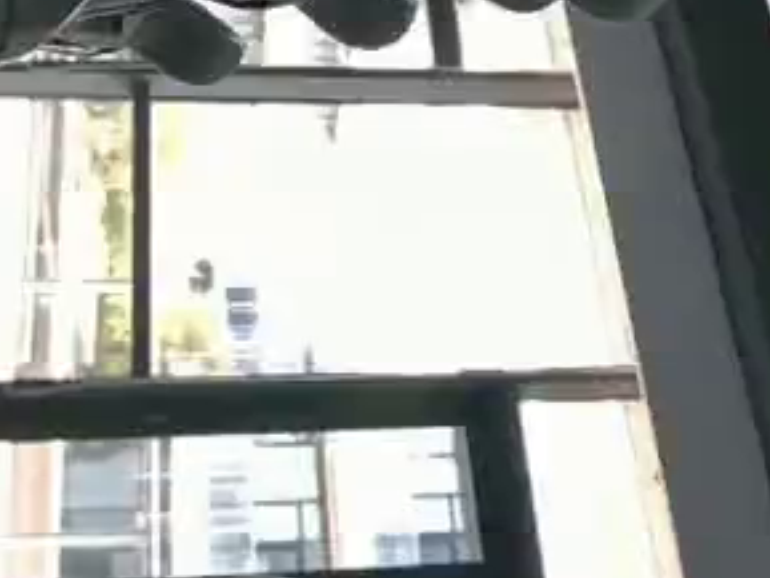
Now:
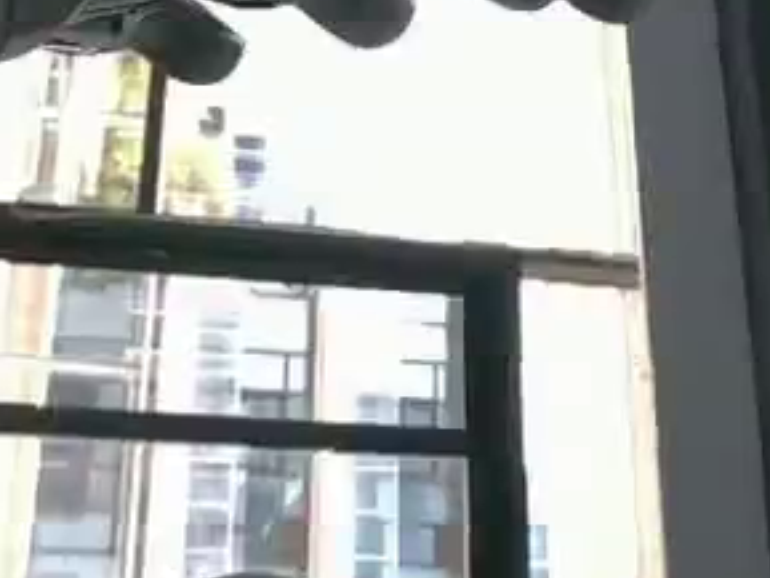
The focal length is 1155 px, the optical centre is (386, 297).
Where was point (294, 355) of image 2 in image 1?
[305, 503]
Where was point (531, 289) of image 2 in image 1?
[532, 410]
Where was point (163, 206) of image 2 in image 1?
[159, 368]
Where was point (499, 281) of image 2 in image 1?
[499, 405]
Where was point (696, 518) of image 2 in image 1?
out of view
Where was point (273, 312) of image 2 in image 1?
[279, 462]
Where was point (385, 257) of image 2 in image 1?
[384, 394]
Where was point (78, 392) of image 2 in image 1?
[91, 566]
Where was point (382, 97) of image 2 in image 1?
[363, 238]
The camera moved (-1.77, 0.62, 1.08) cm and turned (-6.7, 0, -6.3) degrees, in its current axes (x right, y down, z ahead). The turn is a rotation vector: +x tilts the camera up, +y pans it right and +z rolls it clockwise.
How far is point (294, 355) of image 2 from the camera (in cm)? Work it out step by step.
In image 1: (305, 503)
Lens distortion: small
Corrected for the turn = (305, 503) rotated by (6.7, 0, 6.3) degrees = (292, 356)
Parallax in x = 292 − 294 = -2 px, too small to triangulate
Depth ≈ 345.6 cm
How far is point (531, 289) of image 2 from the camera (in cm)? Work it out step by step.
In image 1: (532, 410)
Lens distortion: small
Corrected for the turn = (532, 410) rotated by (6.7, 0, 6.3) degrees = (525, 290)
Parallax in x = 525 − 531 = -6 px, too small to triangulate
Depth ≈ 364.4 cm
